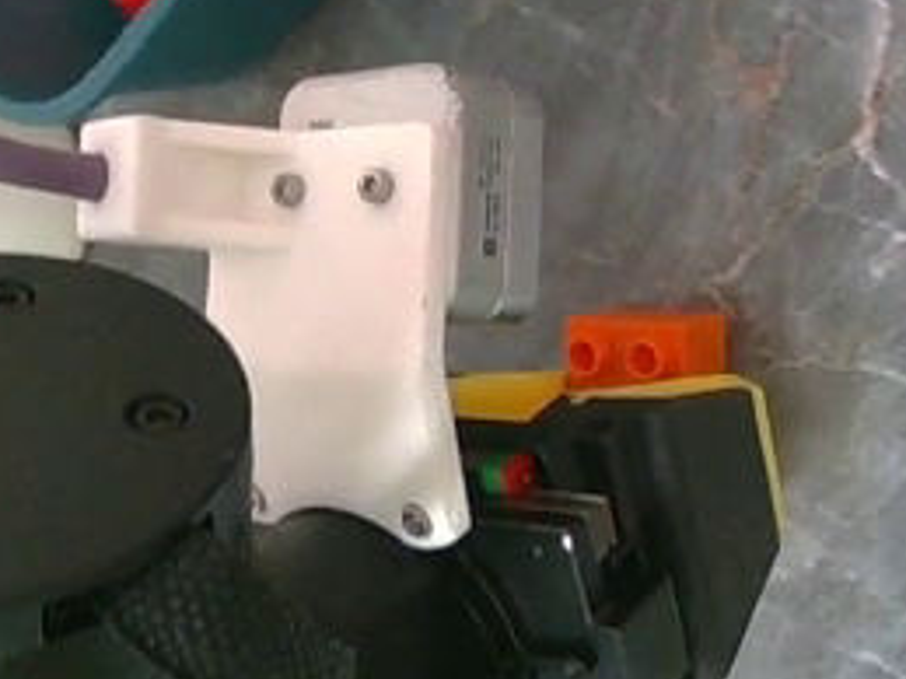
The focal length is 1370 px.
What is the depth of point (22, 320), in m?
0.147
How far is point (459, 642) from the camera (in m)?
0.225
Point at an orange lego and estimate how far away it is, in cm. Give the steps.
Pixel: (617, 351)
Edges: (568, 351), (725, 351)
Span in pixels = 725 - 568 = 157 px
Physical span ≈ 3.5 cm
Distance from the camera = focal length · physical span / span in pixels = 1370 · 3.5 / 157 = 30.5 cm
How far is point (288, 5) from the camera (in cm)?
35.2
